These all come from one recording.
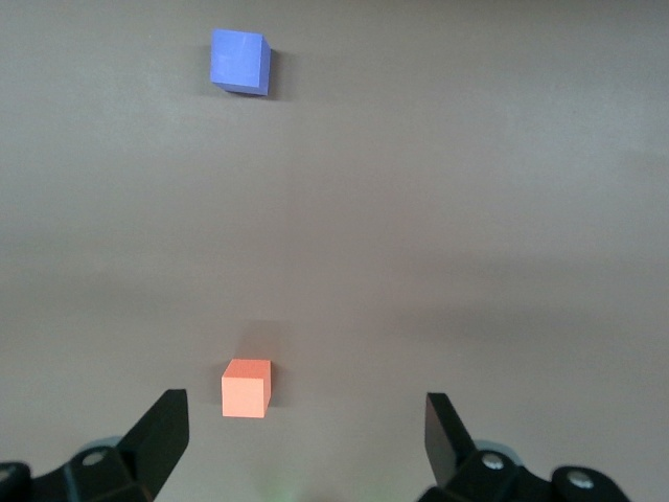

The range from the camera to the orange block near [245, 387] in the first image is 57.8 cm.
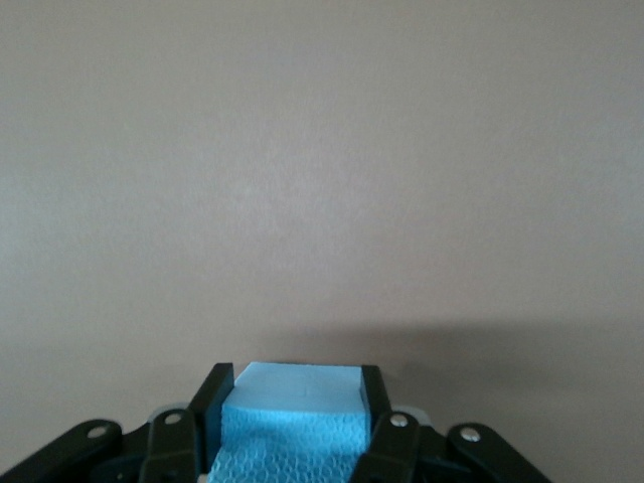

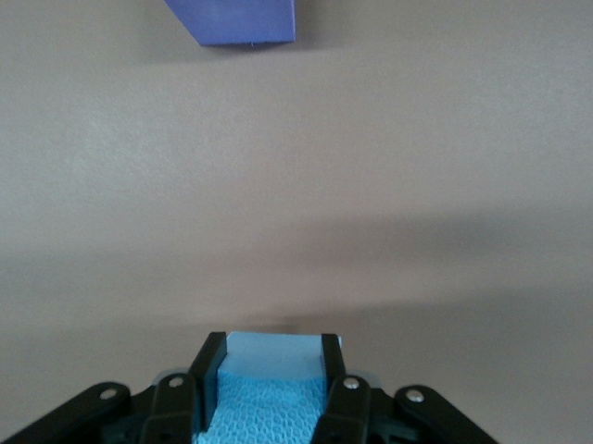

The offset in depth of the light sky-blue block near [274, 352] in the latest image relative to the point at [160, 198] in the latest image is -7.4 cm.
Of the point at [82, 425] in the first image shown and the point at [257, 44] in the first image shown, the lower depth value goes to the point at [257, 44] in the first image shown.
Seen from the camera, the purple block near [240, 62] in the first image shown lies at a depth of 48.4 cm.
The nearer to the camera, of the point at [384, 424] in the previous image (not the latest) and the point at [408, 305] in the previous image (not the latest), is the point at [384, 424] in the previous image (not the latest).
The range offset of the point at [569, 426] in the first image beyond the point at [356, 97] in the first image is 10.5 cm.
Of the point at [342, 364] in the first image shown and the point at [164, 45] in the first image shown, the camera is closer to the point at [164, 45] in the first image shown.
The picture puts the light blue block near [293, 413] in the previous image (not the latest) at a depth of 12.2 cm.
